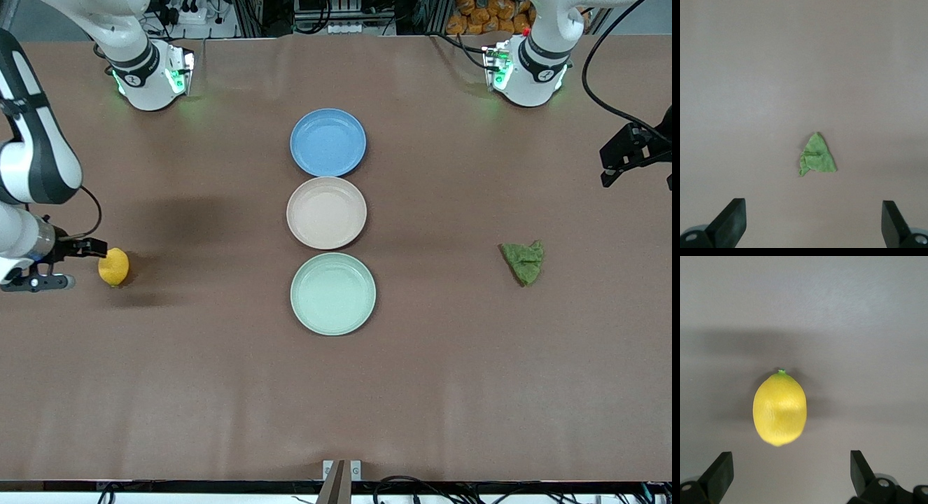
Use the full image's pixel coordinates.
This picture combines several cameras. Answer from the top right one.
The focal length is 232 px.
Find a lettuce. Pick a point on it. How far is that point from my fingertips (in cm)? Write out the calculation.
Where the fingertips would meet: pixel (814, 212), depth ≈ 16.4 cm
Lettuce: pixel (817, 156), depth ≈ 61.3 cm
Forward = object depth - fingertip depth = 61.3 - 16.4 = 44.9 cm
Right of the fingertips ≈ -2.1 cm
Down from the fingertips ≈ 2.2 cm
Total distance = √(forward² + right² + down²) = √(44.9² + (-2.1)² + 2.2²) = 45.0 cm
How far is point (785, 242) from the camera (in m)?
0.634
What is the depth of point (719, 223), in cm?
11.9
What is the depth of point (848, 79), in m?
0.619
